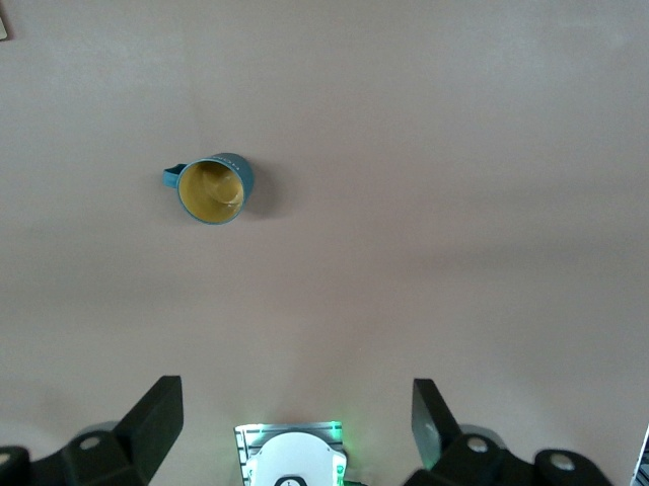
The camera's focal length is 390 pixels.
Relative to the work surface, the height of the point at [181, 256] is 0.0 inches.
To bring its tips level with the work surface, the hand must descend 17.0 inches.
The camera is 22.3 inches above the work surface.
